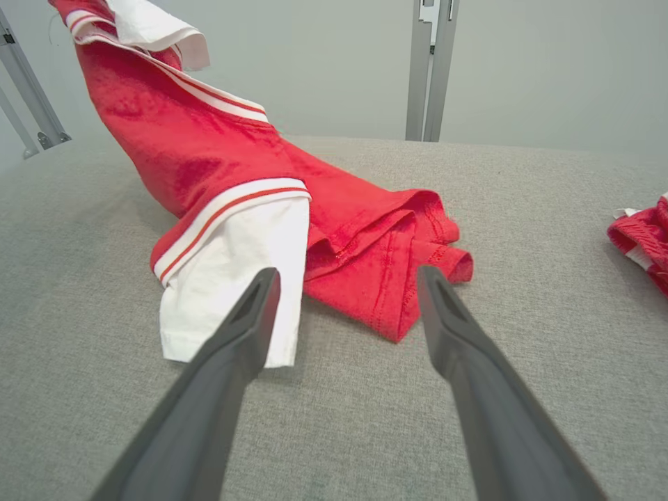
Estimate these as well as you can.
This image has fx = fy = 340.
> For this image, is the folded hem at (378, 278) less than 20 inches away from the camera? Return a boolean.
true
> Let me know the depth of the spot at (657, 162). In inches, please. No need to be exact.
~16 inches
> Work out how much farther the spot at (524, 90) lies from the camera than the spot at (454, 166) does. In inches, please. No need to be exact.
~10 inches
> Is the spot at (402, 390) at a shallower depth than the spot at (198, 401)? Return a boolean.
false
